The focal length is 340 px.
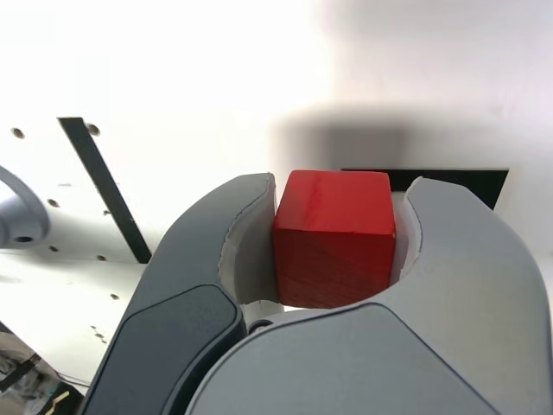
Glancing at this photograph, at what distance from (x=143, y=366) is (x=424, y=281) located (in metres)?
0.056

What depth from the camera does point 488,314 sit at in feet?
0.191

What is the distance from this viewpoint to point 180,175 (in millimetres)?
244

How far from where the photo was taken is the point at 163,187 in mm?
254

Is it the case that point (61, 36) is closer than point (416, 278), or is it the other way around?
point (416, 278)

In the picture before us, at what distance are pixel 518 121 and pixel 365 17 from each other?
0.100m

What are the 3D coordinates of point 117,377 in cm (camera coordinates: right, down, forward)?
(-2.8, 3.1, 6.1)

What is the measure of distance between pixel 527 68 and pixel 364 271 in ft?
0.458

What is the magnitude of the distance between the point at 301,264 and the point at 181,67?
5.55 inches

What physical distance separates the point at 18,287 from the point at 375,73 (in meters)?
0.457

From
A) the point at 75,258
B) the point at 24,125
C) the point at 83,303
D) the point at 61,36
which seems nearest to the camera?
the point at 61,36

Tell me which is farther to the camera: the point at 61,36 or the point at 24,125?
the point at 24,125

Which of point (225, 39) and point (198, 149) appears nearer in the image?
point (225, 39)

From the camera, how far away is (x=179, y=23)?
0.176 metres

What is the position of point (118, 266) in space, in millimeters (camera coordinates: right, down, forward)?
(-154, 58, 334)

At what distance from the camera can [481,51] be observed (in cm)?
16.0

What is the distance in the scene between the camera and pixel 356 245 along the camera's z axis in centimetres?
10.3

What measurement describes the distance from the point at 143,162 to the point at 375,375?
0.748 ft

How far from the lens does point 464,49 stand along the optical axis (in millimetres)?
161

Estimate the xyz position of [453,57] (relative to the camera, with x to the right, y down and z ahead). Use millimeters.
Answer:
(88, -74, 164)

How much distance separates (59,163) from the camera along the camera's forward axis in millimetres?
257

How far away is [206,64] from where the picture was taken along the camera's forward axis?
188 millimetres

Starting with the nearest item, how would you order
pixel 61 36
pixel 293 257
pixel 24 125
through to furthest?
pixel 293 257
pixel 61 36
pixel 24 125
